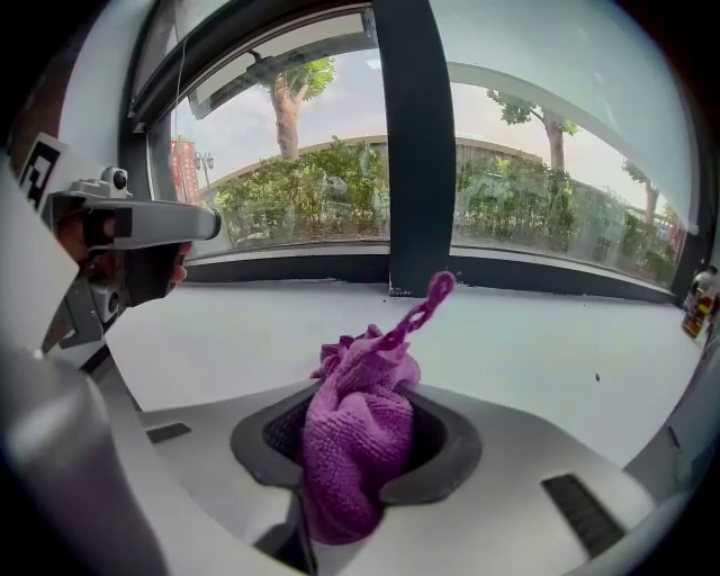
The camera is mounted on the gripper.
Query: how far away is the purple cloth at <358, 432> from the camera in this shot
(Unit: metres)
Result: 0.059 metres
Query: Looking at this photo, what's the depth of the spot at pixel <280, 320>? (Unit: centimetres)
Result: 21.9 centimetres
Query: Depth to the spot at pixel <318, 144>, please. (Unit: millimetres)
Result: 265 millimetres
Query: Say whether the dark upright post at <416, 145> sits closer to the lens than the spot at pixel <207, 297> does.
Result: Yes
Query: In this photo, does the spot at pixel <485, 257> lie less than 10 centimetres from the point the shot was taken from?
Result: No
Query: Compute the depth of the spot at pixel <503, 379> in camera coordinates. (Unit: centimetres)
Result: 11.5 centimetres
